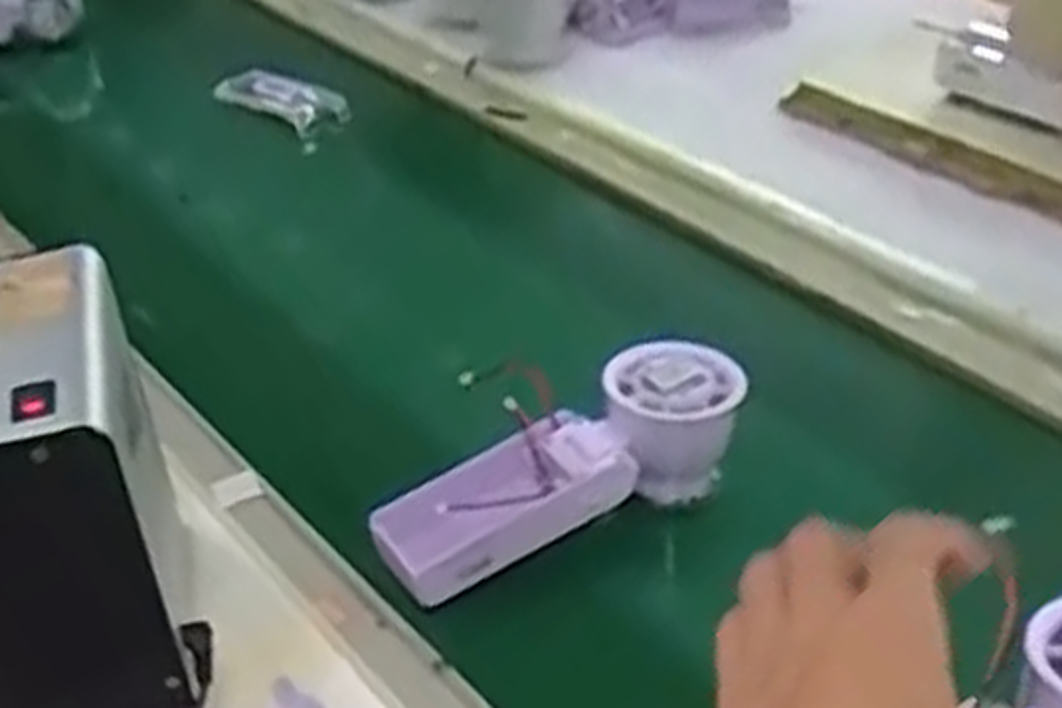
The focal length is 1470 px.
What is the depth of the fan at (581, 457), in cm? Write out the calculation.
Opposite edges: (401, 584), (746, 373)
Physical span ≈ 17.2 cm
Span in pixels = √((746 − 401)² + (584 − 373)²) = 404 px
Depth = focal length × physical span ÷ span in pixels = 1470 × 17.2 ÷ 404 = 62.6 cm
